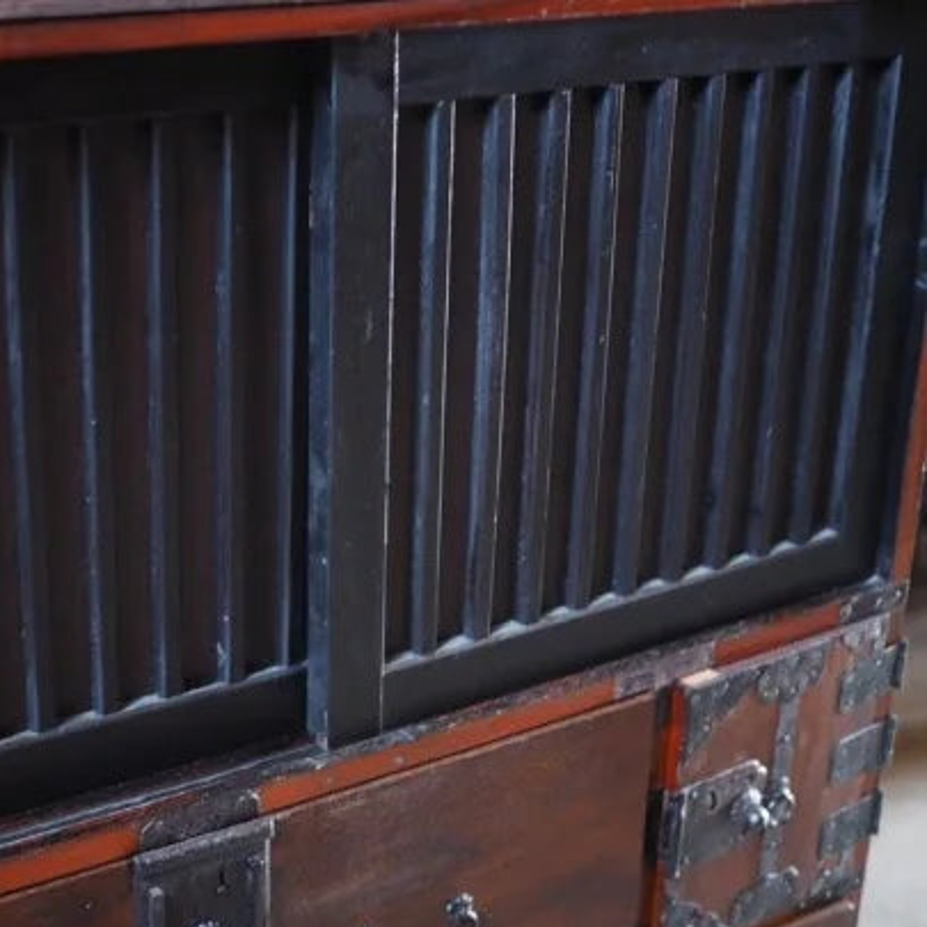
Guess the length of the vertical wooden slat at <349, 387>.
Answer: I'd say 38 cm.
Distance from the vertical wooden slat at <349, 387> to the decorative iron fitting at <712, 815>?
Answer: Just about 44 cm.
Ignore everything else; how wide is the vertical wooden slat at <349, 387>?
Answer: It measures about 4 cm.
Can you tell me which is farther away, the decorative iron fitting at <712, 815> or the vertical wooden slat at <349, 387>?
Answer: The decorative iron fitting is further away.
